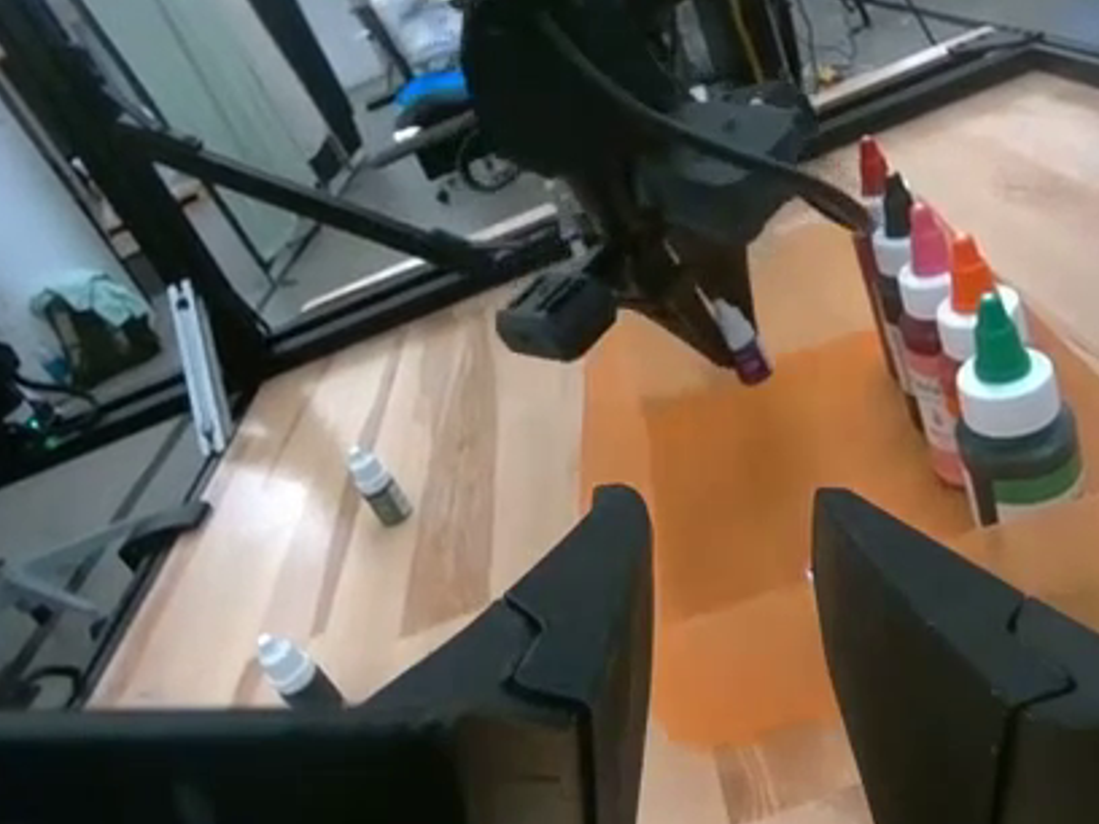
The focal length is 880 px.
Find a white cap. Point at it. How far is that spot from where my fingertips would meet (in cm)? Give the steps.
Where the fingertips would meet: at (734, 518), depth ≈ 10.9 cm
White cap: at (1008, 407), depth ≈ 24.6 cm
Ahead = object depth - fingertip depth = 24.6 - 10.9 = 13.7 cm
Right of the fingertips ≈ 9.1 cm
Down from the fingertips ≈ -0.8 cm
Distance = sqrt(ahead^2 + right^2 + down^2) = sqrt(13.7^2 + 9.1^2 + (-0.8)^2) = 16.5 cm
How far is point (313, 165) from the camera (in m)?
4.853
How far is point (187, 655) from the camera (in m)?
0.454
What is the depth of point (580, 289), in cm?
35.7
